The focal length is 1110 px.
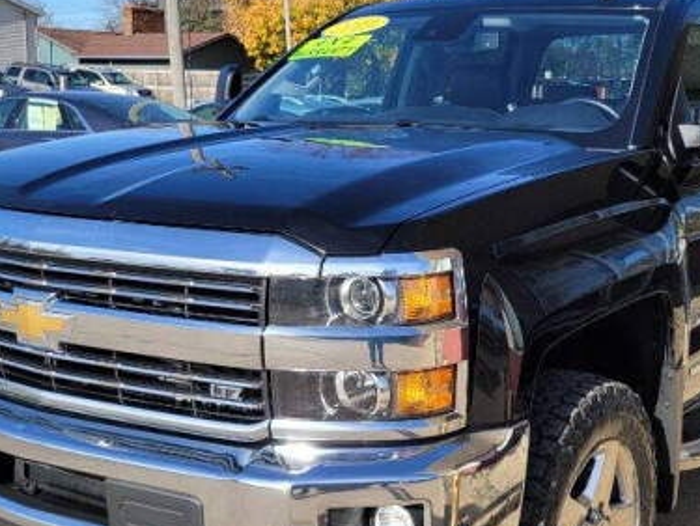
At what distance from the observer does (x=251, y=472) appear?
7.82 ft

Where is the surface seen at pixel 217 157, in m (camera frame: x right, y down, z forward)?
(-0.36, -0.29, 3.10)

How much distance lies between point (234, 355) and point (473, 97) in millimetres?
1679

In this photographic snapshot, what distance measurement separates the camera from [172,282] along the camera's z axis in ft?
8.37

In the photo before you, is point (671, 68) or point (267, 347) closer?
point (267, 347)

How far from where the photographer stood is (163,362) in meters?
2.62

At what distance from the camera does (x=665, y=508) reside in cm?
338

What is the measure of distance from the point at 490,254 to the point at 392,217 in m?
0.25

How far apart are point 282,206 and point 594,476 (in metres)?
1.12

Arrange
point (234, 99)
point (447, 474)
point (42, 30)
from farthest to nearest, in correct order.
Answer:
point (42, 30), point (234, 99), point (447, 474)

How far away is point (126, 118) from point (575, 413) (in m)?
8.83

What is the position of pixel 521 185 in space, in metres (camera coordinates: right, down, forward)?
(0.43, -0.19, 2.72)

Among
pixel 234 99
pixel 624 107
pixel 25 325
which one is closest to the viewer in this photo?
pixel 25 325

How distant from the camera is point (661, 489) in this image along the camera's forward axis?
336cm

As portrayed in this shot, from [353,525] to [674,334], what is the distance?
1.32 m

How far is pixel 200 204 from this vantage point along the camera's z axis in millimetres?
2610

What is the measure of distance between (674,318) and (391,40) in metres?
1.64

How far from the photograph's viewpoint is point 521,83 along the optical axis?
3759 millimetres

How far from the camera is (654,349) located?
125 inches

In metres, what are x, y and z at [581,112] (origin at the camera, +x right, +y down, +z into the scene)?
(0.74, -0.48, 3.50)

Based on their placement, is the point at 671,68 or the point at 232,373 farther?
the point at 671,68

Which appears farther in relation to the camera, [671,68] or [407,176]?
[671,68]

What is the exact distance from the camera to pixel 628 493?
10.1 ft
